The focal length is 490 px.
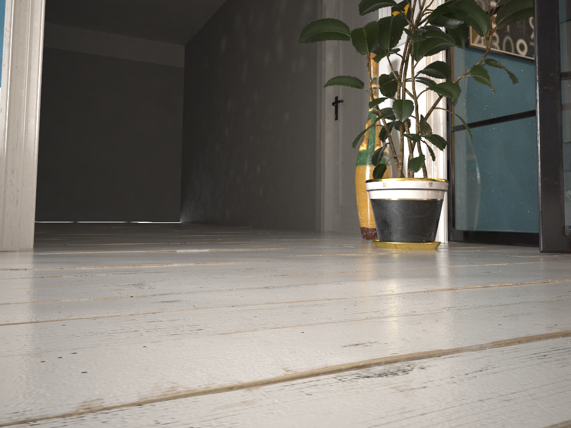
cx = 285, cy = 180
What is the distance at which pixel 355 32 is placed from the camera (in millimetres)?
2069

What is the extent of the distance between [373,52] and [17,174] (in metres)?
1.67

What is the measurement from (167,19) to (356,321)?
735 cm

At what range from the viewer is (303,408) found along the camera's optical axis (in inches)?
13.6

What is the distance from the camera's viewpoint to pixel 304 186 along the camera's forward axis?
14.7ft

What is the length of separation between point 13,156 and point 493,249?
6.50 feet

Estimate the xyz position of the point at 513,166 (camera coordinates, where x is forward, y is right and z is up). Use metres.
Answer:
(2.44, 1.13, 0.07)

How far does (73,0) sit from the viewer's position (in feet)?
21.8

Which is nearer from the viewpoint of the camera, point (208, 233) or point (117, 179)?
point (208, 233)

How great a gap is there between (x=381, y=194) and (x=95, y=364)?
5.77ft

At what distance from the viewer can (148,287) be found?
2.95 ft

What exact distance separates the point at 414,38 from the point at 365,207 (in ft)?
3.42

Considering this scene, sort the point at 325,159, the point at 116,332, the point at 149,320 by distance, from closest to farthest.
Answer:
the point at 116,332 < the point at 149,320 < the point at 325,159

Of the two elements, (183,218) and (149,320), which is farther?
(183,218)

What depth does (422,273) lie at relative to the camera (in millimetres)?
1173

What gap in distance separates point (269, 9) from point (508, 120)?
3.51 meters

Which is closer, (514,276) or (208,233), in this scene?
(514,276)

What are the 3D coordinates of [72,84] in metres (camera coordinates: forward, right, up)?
(7.57, -3.27, 1.47)

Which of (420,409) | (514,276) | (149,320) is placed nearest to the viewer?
(420,409)

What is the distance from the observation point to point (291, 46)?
485 centimetres

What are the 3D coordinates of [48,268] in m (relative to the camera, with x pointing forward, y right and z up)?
(1.17, -0.56, -0.21)

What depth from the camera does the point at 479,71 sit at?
80.3 inches

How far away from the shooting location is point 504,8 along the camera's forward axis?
2135 mm
